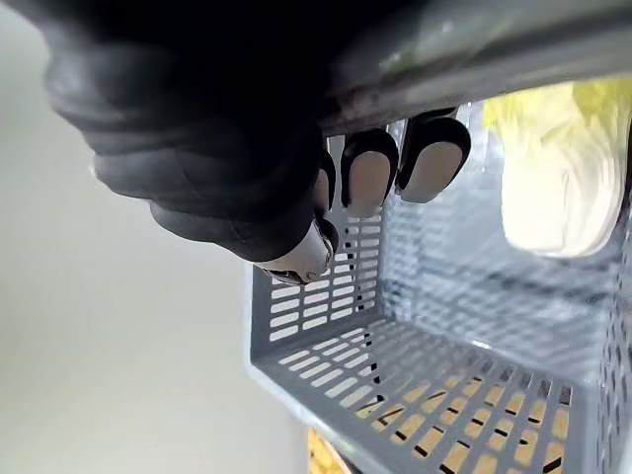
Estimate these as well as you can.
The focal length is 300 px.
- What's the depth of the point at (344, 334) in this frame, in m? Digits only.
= 0.340
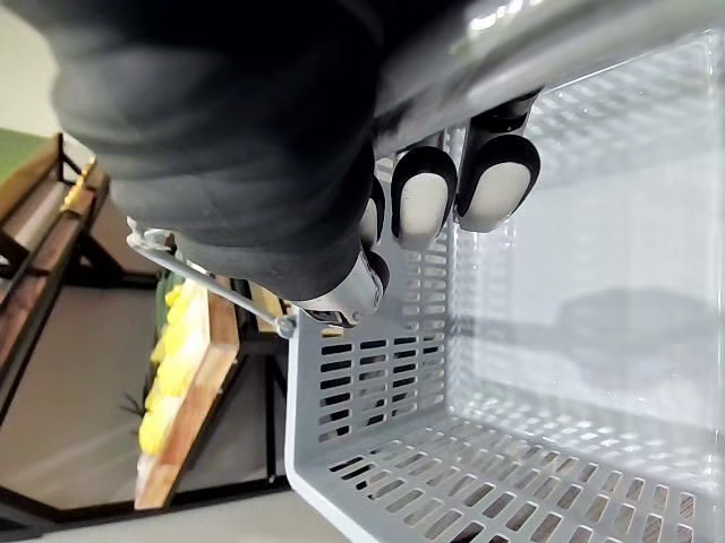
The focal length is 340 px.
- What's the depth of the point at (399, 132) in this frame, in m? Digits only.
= 0.077
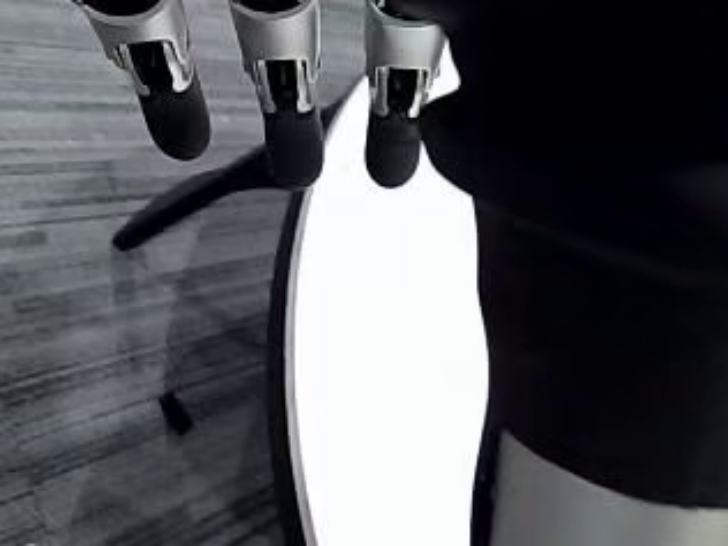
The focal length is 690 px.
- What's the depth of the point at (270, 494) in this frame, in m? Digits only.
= 0.846
